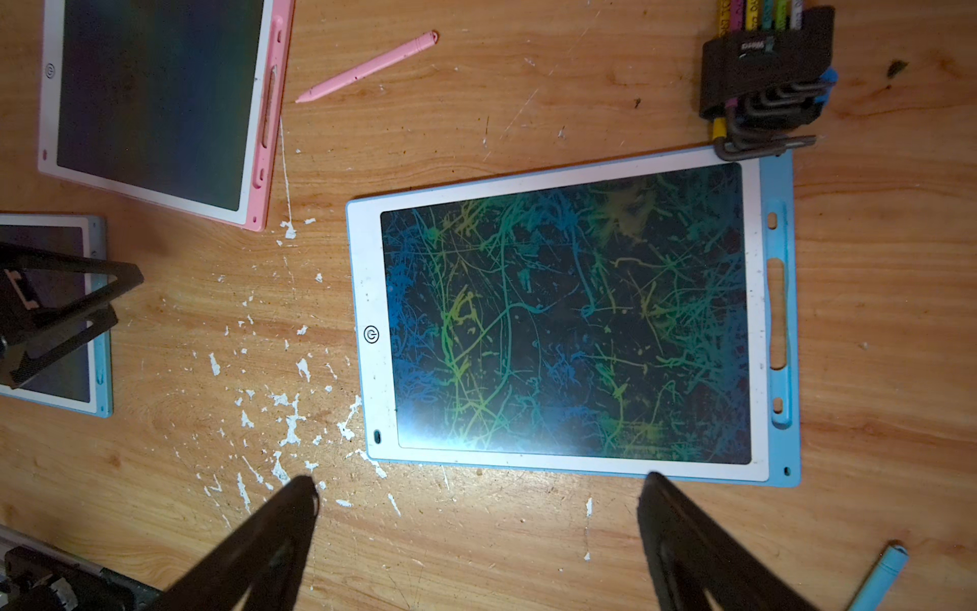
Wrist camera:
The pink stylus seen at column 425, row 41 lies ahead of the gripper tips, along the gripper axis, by 227mm.
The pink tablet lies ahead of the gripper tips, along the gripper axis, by 291mm.
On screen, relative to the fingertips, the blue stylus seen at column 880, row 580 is lower.
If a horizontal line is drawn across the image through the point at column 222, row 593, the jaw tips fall above it.
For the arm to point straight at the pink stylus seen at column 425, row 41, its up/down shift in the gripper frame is 132mm up.
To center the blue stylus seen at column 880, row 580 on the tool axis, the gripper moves 223mm right and 128mm down.
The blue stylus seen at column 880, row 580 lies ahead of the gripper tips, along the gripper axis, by 45mm.
